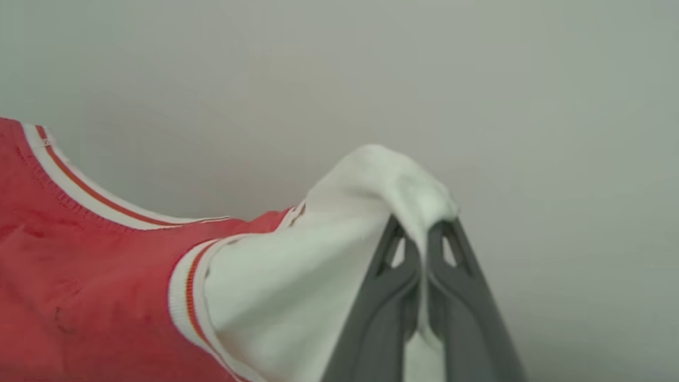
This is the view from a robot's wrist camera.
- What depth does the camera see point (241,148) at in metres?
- roughly 0.395 m
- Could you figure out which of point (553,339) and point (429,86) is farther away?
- point (553,339)
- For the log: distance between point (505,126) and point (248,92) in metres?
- roughly 0.204 m
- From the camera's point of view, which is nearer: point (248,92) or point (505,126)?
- point (505,126)
